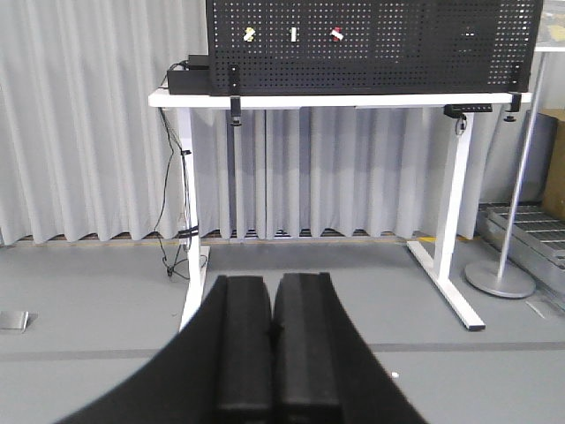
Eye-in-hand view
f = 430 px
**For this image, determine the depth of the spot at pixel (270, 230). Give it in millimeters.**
It's 2198mm away.

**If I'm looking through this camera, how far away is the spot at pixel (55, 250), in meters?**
The depth is 2.134m.

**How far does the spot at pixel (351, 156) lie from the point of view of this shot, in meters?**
2.106m.

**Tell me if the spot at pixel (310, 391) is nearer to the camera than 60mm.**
no

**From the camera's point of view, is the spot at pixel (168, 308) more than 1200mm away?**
yes

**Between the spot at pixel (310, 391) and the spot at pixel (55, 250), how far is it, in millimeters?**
Roughly 2329mm in a straight line.

